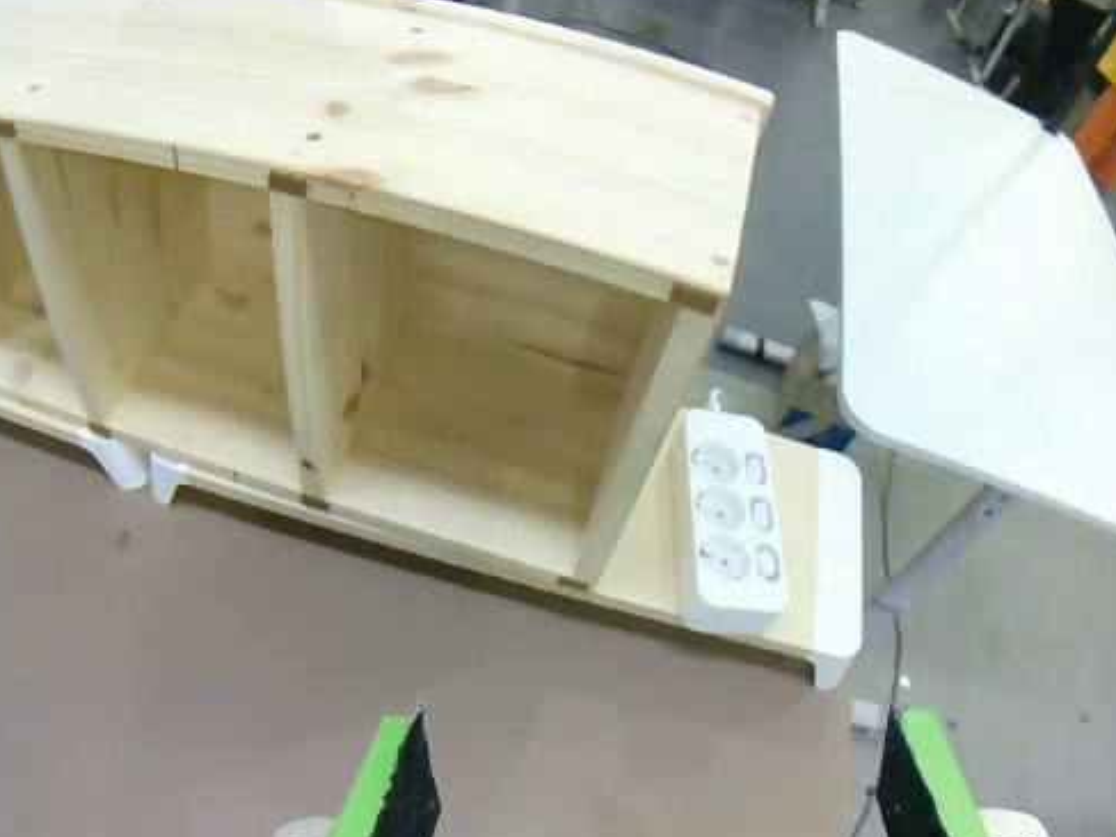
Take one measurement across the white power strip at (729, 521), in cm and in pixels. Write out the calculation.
Actual size ≈ 7.5 cm
Endpoints: (678, 525), (778, 518)
Apparent size = √((778 - 678)² + (525 - 518)²) = 100 px
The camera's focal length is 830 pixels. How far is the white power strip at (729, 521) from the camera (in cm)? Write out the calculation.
Distance from the camera = focal length × actual size / apparent size = 830 × 7.5 / 100 = 62.2 cm
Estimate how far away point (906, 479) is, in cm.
214.0
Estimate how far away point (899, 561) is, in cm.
197.2
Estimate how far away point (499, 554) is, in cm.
55.6
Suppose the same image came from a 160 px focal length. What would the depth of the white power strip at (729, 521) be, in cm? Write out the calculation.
Distance from the camera = focal length × actual size / apparent size = 160 × 7.5 / 100 = 12.0 cm
